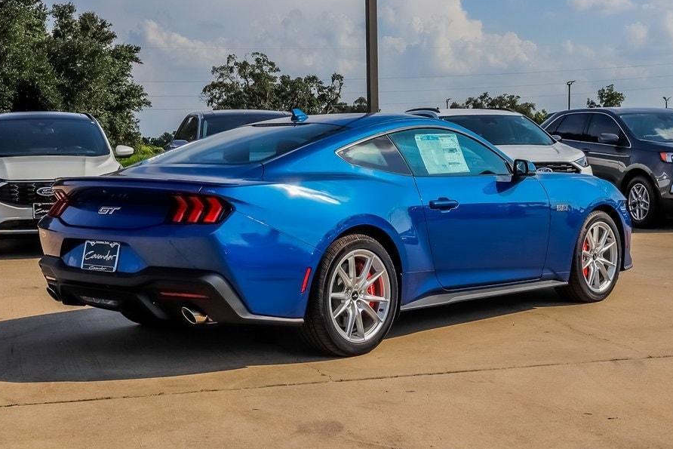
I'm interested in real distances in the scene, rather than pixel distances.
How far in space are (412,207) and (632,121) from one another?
1004 cm

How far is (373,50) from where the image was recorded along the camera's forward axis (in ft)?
43.5

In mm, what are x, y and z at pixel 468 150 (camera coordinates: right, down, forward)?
(915, -511, 6917)

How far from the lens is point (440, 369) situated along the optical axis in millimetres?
5595

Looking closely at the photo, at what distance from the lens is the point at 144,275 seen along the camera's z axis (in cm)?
541

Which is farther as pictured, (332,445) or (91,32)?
(91,32)

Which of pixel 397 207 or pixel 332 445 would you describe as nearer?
pixel 332 445

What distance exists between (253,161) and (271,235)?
24.6 inches

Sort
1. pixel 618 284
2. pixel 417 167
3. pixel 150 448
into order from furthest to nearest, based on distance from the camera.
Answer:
pixel 618 284 > pixel 417 167 > pixel 150 448

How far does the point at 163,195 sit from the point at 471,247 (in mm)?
2171

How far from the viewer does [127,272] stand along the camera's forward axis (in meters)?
5.48

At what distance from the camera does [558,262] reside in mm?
7371

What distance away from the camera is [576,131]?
16.2 metres

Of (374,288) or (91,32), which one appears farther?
(91,32)

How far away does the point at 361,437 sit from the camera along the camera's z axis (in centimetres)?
434

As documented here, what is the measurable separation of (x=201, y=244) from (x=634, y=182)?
10.8 metres

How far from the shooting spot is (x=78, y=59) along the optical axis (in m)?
53.0

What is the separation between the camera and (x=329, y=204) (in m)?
5.73

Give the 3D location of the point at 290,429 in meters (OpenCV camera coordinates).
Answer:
(-0.20, 0.91, 4.46)

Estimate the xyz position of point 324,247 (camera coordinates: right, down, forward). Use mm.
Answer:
(-66, 127, 5634)

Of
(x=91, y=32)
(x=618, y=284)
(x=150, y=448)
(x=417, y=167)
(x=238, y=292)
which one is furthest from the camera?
(x=91, y=32)

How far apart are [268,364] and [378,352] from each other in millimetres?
740

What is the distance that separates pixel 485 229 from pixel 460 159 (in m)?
0.52
